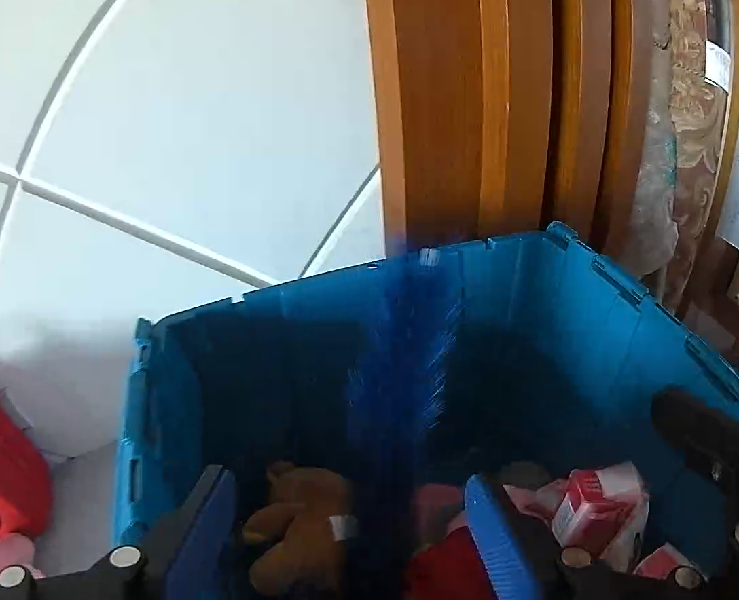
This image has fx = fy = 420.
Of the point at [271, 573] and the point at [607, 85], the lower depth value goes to the point at [271, 573].
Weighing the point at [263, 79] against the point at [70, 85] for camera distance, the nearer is the point at [70, 85].
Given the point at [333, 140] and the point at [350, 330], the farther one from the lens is the point at [333, 140].
